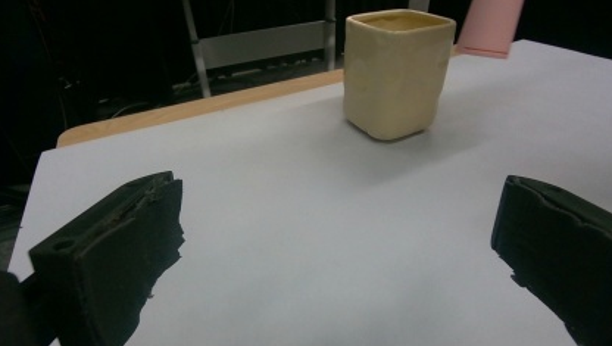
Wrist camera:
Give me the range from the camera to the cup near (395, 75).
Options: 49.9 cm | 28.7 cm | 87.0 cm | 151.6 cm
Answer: 28.7 cm
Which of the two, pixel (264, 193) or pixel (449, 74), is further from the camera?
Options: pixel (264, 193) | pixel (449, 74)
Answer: pixel (449, 74)
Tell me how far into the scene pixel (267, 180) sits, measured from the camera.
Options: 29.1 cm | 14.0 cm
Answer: 29.1 cm
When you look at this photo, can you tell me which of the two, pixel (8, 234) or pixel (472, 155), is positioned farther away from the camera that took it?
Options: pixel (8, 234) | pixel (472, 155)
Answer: pixel (8, 234)
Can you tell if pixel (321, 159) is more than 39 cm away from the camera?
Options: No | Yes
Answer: No
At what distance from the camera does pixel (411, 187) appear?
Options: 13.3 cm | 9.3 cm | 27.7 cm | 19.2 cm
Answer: 27.7 cm
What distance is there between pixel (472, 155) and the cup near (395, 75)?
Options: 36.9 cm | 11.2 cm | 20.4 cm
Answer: 11.2 cm
